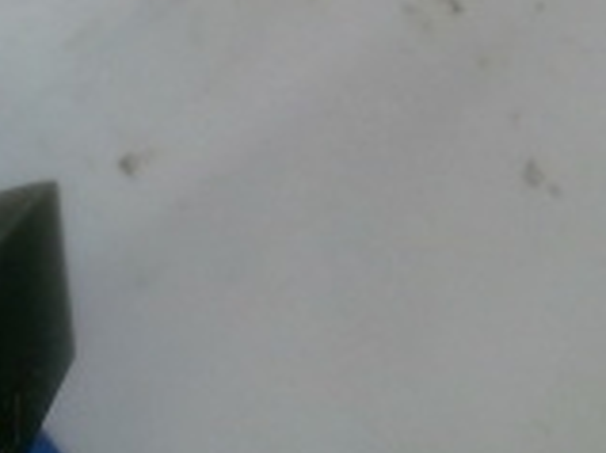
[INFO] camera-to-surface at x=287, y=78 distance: 29.4 cm
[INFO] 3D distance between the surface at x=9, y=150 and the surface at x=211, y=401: 11.7 cm
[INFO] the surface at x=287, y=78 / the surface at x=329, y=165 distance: 3.5 cm
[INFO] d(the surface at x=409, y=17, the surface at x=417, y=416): 14.1 cm
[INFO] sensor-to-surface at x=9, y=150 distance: 29.9 cm
